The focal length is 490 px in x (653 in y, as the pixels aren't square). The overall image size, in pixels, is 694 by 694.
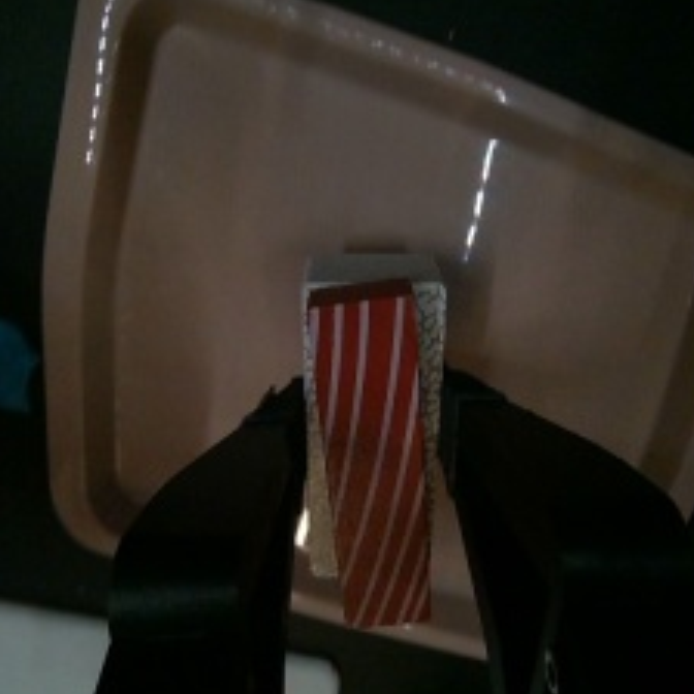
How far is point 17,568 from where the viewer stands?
0.195m

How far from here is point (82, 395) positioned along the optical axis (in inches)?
6.55

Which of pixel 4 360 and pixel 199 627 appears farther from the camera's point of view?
pixel 4 360

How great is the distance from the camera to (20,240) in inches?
6.34

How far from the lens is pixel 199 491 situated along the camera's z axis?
0.280ft

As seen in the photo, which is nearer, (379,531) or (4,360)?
(379,531)

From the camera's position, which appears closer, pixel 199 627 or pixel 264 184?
pixel 199 627

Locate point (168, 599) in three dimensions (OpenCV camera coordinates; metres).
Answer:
(-0.026, 0.028, 0.070)

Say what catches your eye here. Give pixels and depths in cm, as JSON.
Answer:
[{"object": "salmon sushi", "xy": [373, 438], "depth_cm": 12.2}, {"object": "plate", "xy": [233, 215], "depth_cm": 15.7}]

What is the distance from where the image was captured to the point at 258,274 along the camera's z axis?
0.161 m

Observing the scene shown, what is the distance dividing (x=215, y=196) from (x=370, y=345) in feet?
0.238

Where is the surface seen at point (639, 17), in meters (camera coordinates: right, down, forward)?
(0.089, -0.075, 0.146)

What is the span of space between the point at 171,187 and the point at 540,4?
12.2cm

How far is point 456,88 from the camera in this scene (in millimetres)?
142

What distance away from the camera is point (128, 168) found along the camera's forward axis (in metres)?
0.155

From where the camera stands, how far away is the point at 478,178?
156mm

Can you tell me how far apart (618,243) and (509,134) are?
48mm

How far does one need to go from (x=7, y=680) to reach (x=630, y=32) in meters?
0.300
